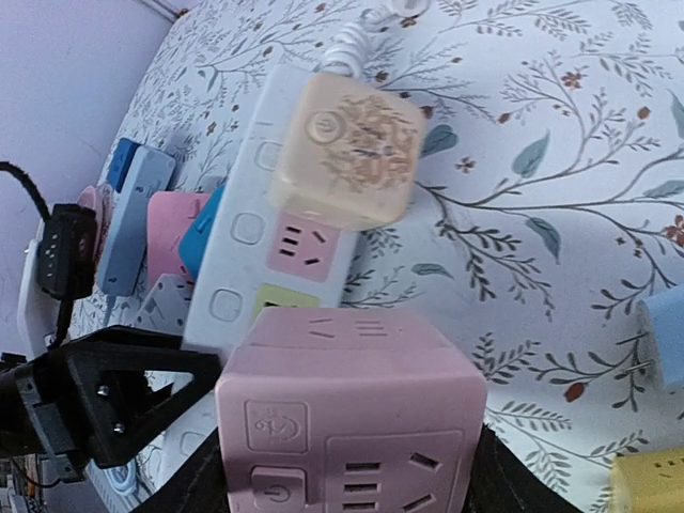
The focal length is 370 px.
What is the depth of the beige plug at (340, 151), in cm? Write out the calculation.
True size ~ 5.4 cm
Opposite edges: (288, 136), (414, 174)
Size in pixels = sqrt((414 - 288)**2 + (174 - 136)**2) = 132 px
Distance = focal length * true size / size in pixels = 370 * 5.4 / 132 = 15.1 cm
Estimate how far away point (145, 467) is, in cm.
29.8
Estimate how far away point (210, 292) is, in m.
0.180
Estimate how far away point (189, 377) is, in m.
0.174
